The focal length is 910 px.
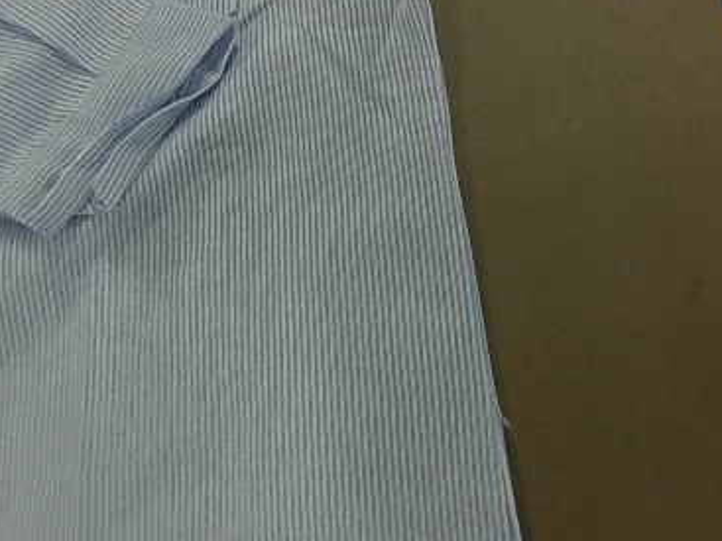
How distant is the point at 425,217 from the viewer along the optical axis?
0.34 meters

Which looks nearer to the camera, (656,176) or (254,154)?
(656,176)

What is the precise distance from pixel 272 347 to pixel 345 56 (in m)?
0.12

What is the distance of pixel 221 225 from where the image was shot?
0.36 metres

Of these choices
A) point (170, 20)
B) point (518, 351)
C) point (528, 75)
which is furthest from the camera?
point (170, 20)

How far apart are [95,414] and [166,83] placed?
0.435 ft

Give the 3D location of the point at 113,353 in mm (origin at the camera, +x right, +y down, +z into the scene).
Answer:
(-95, 31, 354)

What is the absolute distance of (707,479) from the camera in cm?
30.7

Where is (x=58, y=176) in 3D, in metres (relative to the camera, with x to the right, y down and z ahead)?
(-0.119, -0.037, 0.357)

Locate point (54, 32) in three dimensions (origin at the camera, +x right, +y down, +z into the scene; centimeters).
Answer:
(-13.0, -10.1, 37.9)

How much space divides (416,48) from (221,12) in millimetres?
87

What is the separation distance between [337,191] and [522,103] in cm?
8.0

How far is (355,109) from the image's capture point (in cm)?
35.9

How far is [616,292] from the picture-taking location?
1.069ft

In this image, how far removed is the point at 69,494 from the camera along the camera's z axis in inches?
13.54

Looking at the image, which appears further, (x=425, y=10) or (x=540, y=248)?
(x=425, y=10)

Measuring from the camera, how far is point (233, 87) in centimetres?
36.5

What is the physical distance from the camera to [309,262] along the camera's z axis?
0.35 m

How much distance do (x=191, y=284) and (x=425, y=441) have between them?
108 mm

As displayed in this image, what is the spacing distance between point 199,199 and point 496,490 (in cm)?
15.8

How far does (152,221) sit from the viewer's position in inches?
14.28

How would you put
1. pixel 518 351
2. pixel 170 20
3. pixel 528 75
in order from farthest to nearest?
pixel 170 20, pixel 528 75, pixel 518 351
